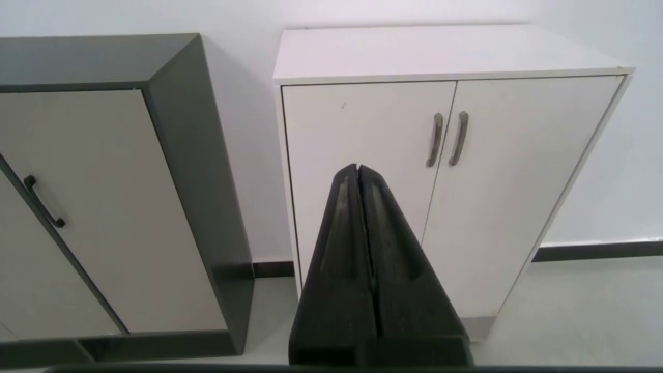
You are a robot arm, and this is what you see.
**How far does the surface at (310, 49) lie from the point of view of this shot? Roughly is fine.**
57 centimeters.

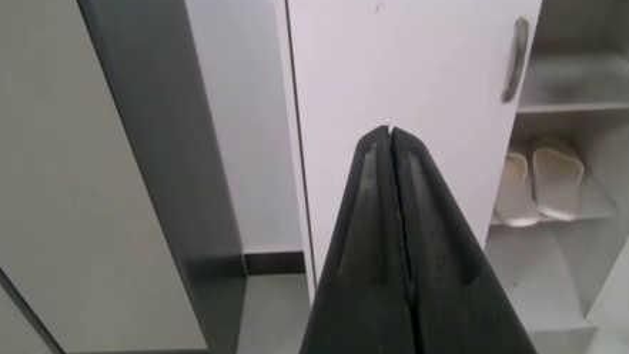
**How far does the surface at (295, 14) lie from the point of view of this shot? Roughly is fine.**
44 centimeters.

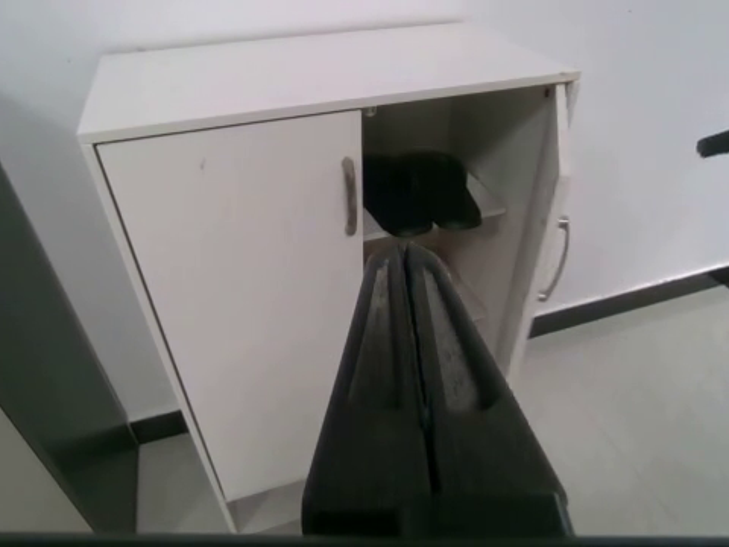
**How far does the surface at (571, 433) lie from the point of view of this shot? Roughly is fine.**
110 centimeters.

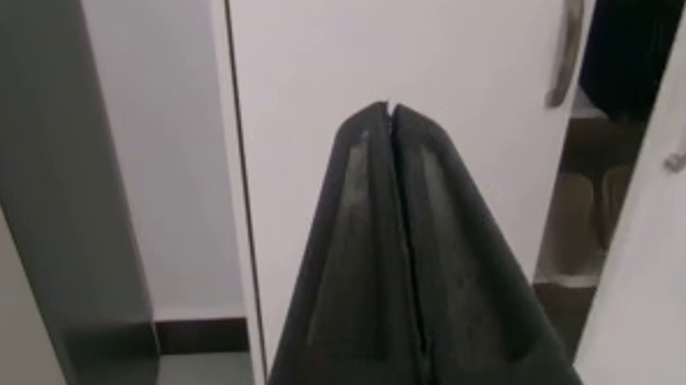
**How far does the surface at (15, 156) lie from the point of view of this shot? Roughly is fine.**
60 centimeters.

